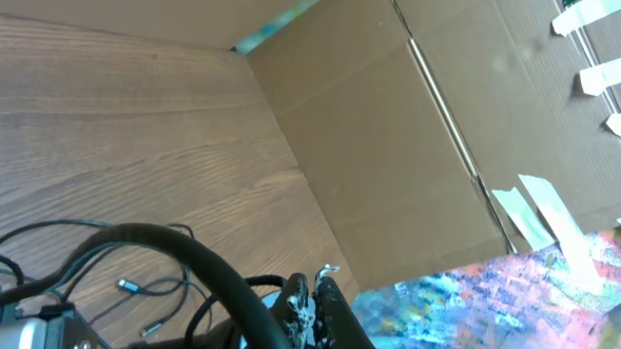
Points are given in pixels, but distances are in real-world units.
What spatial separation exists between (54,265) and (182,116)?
376 mm

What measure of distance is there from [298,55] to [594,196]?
31.87 inches

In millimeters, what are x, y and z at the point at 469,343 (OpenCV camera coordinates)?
(457, 484, 976)

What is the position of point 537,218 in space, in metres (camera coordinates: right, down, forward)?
(0.553, 0.108, 0.822)

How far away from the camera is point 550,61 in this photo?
73.9 centimetres

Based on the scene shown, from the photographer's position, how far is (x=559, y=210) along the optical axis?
31.47 inches

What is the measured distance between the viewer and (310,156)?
1.024 meters

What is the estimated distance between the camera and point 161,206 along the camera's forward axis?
594 millimetres

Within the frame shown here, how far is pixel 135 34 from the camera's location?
2.265 feet

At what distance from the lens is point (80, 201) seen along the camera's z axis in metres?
0.487

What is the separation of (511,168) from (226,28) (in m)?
0.780

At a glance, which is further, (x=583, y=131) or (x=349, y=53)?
(x=349, y=53)

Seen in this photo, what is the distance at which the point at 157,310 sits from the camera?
1.699 ft

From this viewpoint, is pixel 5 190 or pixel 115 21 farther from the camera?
pixel 115 21

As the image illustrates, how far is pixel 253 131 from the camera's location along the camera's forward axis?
91.2 cm

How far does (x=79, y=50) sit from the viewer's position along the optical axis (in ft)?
1.898

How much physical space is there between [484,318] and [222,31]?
1.037 metres

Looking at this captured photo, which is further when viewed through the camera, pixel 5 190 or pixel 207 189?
pixel 207 189

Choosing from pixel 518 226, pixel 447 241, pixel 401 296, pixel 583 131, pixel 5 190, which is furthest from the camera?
pixel 401 296

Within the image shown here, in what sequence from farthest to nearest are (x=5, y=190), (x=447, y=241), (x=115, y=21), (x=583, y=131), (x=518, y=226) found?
1. (x=447, y=241)
2. (x=518, y=226)
3. (x=583, y=131)
4. (x=115, y=21)
5. (x=5, y=190)

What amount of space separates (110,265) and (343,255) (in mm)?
692

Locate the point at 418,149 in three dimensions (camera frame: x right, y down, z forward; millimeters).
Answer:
(283, -67, 897)

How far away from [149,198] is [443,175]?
2.271 feet
